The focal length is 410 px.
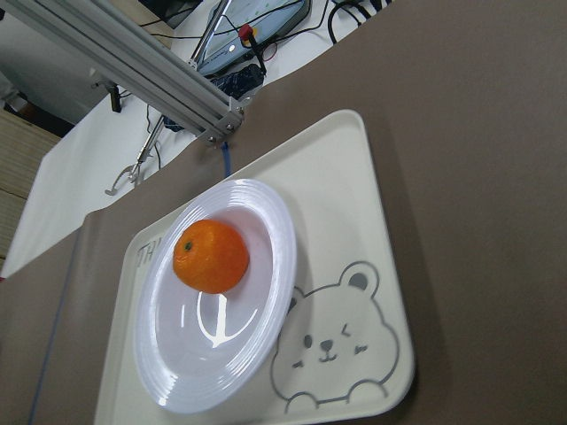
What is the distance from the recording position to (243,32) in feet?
2.522

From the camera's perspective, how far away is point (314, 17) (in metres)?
0.697

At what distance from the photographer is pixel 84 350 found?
1.846ft

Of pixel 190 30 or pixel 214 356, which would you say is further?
pixel 190 30

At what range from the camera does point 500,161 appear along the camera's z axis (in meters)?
0.286

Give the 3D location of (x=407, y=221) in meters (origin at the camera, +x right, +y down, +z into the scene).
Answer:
(0.095, 0.008, 0.315)

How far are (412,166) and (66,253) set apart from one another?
25.74 inches

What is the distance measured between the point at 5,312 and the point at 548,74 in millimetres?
977

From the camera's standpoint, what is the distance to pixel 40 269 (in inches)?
31.54

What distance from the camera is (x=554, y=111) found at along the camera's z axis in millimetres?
275

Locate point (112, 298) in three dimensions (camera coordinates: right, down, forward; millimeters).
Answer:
(-240, 122, 569)

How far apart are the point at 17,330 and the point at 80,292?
0.227m

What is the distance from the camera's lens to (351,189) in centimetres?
36.4

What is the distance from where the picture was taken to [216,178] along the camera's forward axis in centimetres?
51.3

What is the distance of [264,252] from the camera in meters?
0.402

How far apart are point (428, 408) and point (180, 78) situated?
1.332 feet

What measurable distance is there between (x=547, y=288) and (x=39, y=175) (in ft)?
5.542

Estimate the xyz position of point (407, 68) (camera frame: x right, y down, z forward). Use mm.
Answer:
(113, -132, 379)

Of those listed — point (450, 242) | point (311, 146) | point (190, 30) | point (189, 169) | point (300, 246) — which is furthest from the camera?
point (190, 30)

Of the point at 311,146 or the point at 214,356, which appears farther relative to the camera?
the point at 311,146

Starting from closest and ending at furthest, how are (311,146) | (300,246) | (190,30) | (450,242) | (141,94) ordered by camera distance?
(450,242), (300,246), (311,146), (141,94), (190,30)

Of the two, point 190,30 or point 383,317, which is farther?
point 190,30

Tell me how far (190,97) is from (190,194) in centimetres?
12.4
